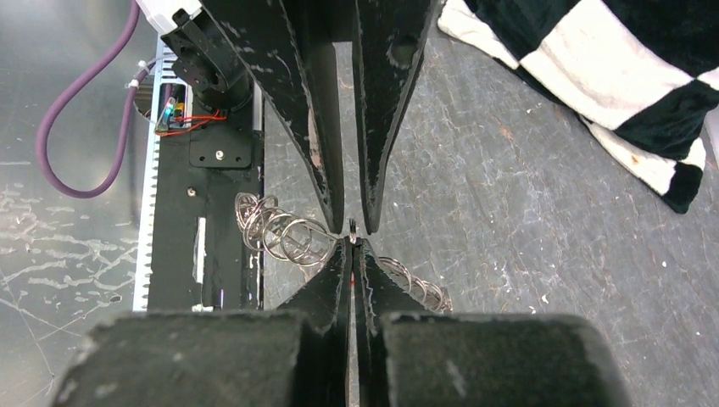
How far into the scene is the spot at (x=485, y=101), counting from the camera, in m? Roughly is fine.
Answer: approx. 0.52m
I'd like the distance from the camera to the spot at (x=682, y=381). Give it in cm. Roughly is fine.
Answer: approx. 47cm
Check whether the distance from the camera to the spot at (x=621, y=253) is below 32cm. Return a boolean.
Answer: false
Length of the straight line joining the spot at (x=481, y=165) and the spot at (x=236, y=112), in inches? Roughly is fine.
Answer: approx. 13in
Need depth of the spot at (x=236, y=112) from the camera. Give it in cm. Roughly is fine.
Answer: approx. 44cm
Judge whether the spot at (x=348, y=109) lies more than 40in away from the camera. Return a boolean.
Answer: false
